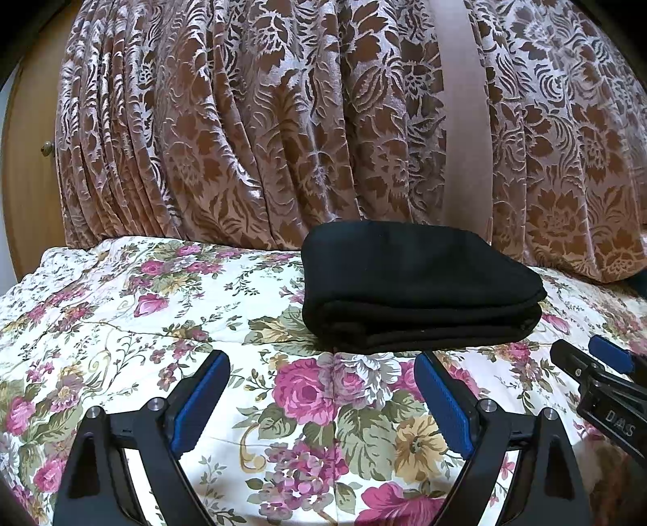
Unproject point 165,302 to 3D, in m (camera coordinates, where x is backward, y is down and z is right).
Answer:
(-0.286, 0.028, -0.209)

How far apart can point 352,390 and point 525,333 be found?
0.236 meters

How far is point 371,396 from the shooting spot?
16.7 centimetres

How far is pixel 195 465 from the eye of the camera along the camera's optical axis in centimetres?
10.6

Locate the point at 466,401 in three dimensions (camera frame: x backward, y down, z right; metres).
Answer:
(-0.069, 0.042, 0.051)

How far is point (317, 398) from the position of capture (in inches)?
6.58

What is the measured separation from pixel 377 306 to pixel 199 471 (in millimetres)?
179

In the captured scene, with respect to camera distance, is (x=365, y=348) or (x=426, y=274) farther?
(x=426, y=274)

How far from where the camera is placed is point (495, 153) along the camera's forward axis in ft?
1.140

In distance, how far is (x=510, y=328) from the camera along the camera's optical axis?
0.222 metres

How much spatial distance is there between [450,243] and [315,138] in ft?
0.930

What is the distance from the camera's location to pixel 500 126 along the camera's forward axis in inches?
12.33

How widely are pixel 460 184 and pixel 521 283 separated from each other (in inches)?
8.57

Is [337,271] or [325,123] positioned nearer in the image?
[337,271]

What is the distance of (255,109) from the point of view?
1.124 feet

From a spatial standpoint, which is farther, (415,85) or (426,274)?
(415,85)

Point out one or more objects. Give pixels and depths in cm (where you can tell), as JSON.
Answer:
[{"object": "bedspread", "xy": [121, 308], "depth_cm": 26.6}, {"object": "plain band", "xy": [465, 134]}, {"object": "brown patterned curtain", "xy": [243, 134], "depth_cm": 37.2}]

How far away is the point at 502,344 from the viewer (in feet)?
0.722
